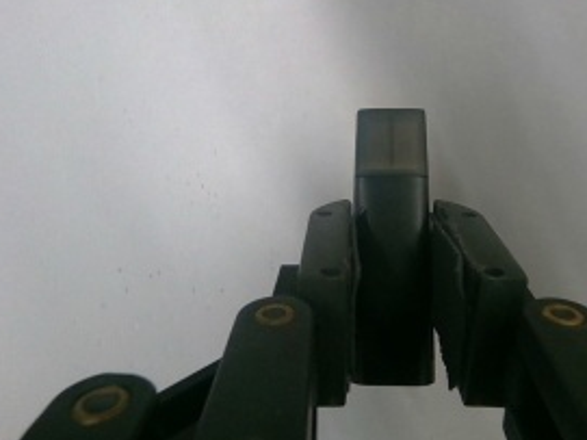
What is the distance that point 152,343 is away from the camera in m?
0.14

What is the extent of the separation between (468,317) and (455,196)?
0.07 m

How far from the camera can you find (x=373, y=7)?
14.4cm

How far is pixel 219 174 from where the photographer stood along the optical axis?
0.14 meters

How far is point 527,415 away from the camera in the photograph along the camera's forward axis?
0.205 feet

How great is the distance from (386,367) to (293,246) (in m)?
0.05

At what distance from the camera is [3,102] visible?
154 millimetres

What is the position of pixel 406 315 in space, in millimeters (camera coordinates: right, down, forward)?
(22, 18, 89)

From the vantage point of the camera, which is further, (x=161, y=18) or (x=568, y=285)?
(x=161, y=18)

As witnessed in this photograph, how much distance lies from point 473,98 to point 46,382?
148mm

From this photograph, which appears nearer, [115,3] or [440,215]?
[440,215]

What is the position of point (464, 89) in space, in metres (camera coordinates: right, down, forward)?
(0.052, -0.039, 0.137)

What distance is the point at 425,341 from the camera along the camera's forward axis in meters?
0.09

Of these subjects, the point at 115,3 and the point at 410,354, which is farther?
the point at 115,3

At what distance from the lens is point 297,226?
13.7 cm

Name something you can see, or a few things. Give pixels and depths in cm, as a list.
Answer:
- dark block [393, 241]: 8.9 cm

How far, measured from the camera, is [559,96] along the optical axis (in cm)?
13.3

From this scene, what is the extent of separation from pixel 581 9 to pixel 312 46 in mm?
84
